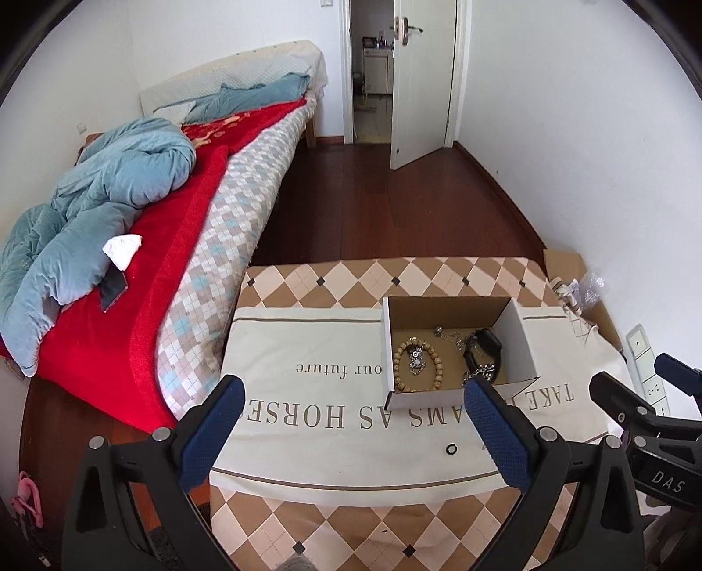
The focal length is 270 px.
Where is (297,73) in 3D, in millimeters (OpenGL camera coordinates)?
(-386, 1565, -1366)

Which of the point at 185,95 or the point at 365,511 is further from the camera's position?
the point at 185,95

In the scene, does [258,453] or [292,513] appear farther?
[258,453]

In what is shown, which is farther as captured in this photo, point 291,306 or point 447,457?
point 291,306

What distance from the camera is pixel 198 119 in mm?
1305

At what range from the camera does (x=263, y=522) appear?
0.700 ft

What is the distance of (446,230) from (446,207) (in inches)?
8.97

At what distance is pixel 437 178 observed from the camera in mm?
1592

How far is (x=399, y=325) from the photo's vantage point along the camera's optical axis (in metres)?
0.36

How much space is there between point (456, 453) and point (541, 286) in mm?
349

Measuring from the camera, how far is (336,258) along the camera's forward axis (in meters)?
1.12

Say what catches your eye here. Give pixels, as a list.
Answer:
- ring (451,449)

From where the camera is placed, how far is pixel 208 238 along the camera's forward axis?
0.49 meters

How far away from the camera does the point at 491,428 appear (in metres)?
0.08

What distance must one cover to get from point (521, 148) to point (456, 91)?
952mm

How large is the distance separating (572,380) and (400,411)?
0.29 meters

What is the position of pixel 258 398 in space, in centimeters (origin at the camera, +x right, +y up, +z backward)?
(-12.1, -12.8, -31.3)

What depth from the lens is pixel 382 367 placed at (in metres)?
0.34
